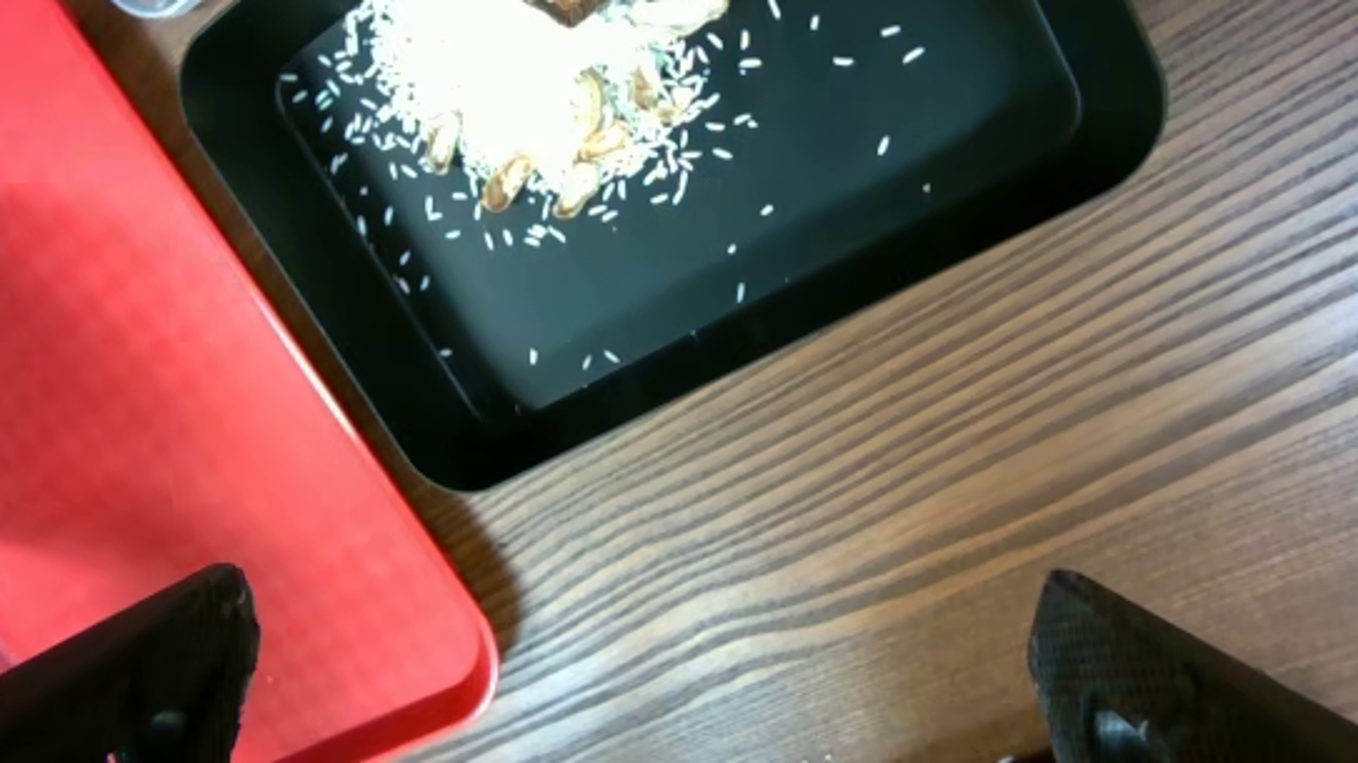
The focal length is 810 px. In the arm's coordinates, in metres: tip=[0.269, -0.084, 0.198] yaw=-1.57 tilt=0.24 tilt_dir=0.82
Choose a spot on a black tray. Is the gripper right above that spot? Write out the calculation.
Black tray: at (1019, 116)
Where the gripper would land: (746, 258)
Offset right in the picture ≈ 0.085 m
Offset up in the picture ≈ 0.051 m
Picture right, in the arm's axes = (cos(yaw), sin(yaw)) = (cos(-1.57), sin(-1.57)) = (0.001, -1.000)
Picture up, in the arm's axes = (-sin(yaw), cos(yaw)) = (1.000, 0.001)
Move = offset right * picture right + offset up * picture up = 0.085 * (0.001, -1.000) + 0.051 * (1.000, 0.001) = (0.051, -0.085) m
New position = tip + move = (0.269, -0.084) + (0.051, -0.085) = (0.320, -0.169) m
Distance to move = sqrt(0.051^2 + (-0.085)^2) = 0.099 m
Lined up (within 0.02 m)? 0.099 >= 0.02, so no
